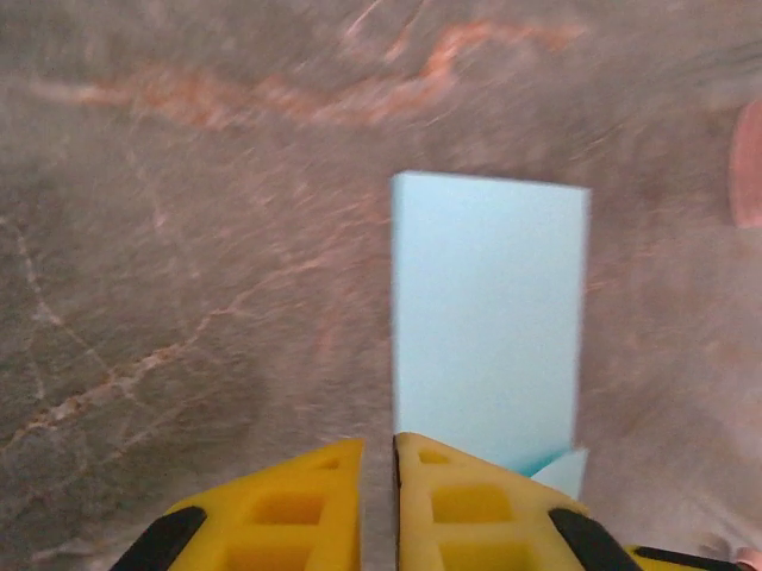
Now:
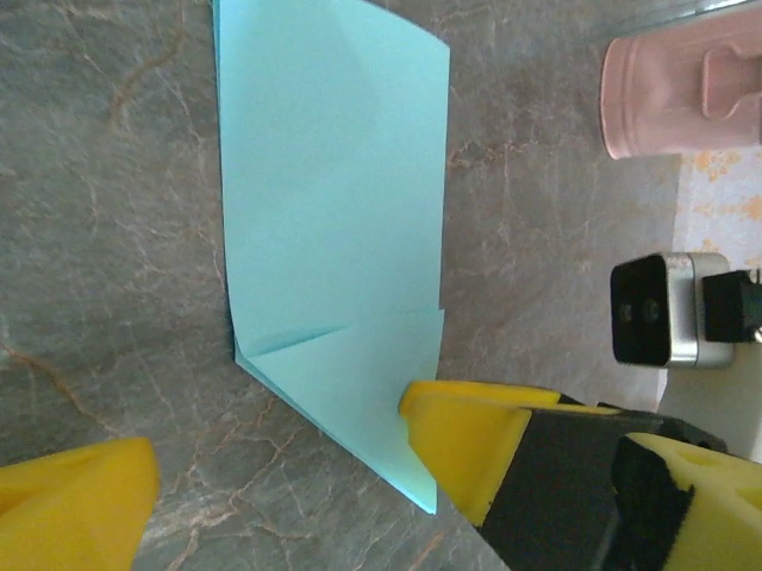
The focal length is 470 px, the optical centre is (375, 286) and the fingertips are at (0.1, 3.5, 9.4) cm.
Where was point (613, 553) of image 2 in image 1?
out of view
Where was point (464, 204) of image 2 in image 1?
[597, 326]
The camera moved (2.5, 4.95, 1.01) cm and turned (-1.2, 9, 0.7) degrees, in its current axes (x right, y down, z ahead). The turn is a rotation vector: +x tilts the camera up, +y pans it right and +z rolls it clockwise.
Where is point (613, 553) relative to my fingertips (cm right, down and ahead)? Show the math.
Match in image 1: out of view, so can't triangulate
Depth ≈ 11.8 cm
Right of the camera ≈ 6.1 cm
Down from the camera ≈ 6.8 cm
Offset = (right, down, depth) - fingertips = (6.1, 6.8, 11.8) - (0.1, 3.5, 9.4) = (6.0, 3.3, 2.4) cm
Would closing now pinch that exact spot? no
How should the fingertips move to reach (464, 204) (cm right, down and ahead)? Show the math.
Match in image 1: (597, 326)
Lens distortion: small
Corrected for the turn = (597, 326) rotated by (1.2, -9, -0.7) degrees = (512, 312)
Shift in y = 312 - 204 = 108 px
Pixels from centre = 312 - 286 = 26 px
Depth = (focal length * move down - pixels from centre * move ahead) / shift = (470 * 4.95 - 26 * 1.01) / 108 = (2326.5 - 26.26) / 108 = 2300.24 / 108 = 21.3 cm
Right of the camera = (x - centre x) * depth / focal length = (464 - 375) * 21.3 / 470 = 4.0 cm
Down from the camera = (y - centre y) * depth / focal length = (204 - 286) * 21.3 / 470 = -3.7 cm
Offset = (right, down, depth) - fingertips = (4.0, -3.7, 21.3) - (0.1, 3.5, 9.4) = (3.9, -7.2, 11.9) cm
Would closing now pinch that exact spot? no
